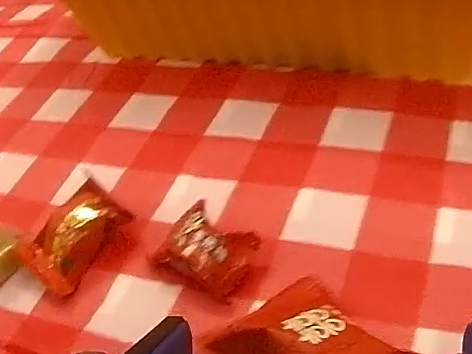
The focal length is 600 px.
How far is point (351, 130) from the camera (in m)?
0.268
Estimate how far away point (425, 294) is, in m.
0.198
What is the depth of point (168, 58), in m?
0.328
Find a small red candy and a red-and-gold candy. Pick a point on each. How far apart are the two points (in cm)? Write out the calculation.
Small red candy: at (207, 249), depth ≈ 20.2 cm
Red-and-gold candy: at (75, 243), depth ≈ 21.0 cm
Offset in the image plane ≈ 5.3 cm
Depth offset = 21.0 − 20.2 = 0.8 cm
Distance = √(offset in the image plane² + depth offset²) = √(5.3² + 0.8²) = 5.4 cm
